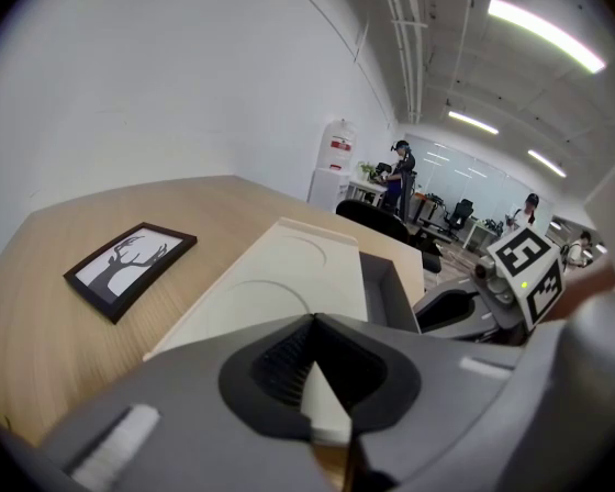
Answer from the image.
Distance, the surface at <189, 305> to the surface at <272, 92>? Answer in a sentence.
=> My estimate is 113.3 cm.
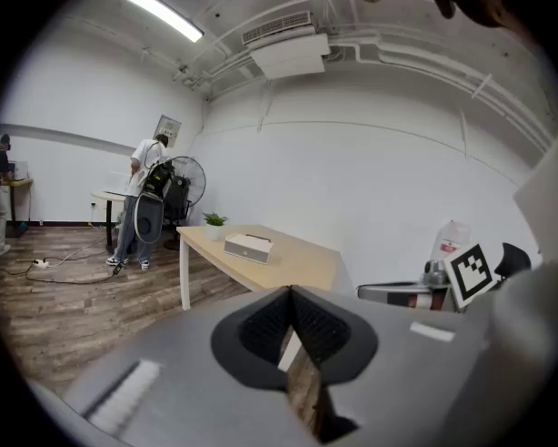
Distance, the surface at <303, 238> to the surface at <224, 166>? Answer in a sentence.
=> My estimate is 168.5 cm.
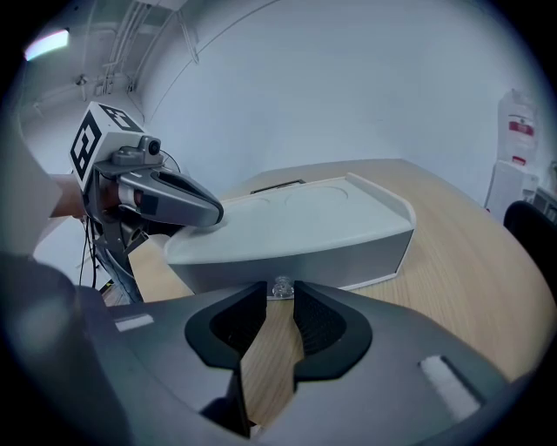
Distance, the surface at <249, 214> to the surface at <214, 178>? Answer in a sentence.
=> My estimate is 140.3 cm.
